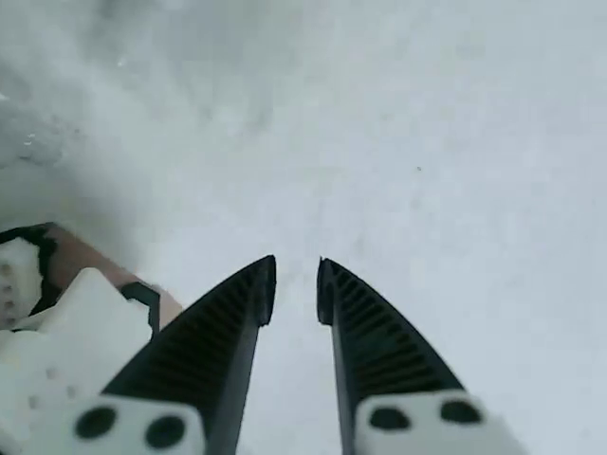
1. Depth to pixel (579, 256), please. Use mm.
Roughly 254 mm.
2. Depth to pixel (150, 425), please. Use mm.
Roughly 73 mm.
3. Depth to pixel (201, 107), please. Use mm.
Roughly 202 mm.
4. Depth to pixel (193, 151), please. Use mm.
Roughly 208 mm.
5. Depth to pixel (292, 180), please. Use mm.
Roughly 225 mm.
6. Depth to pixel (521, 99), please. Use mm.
Roughly 216 mm.
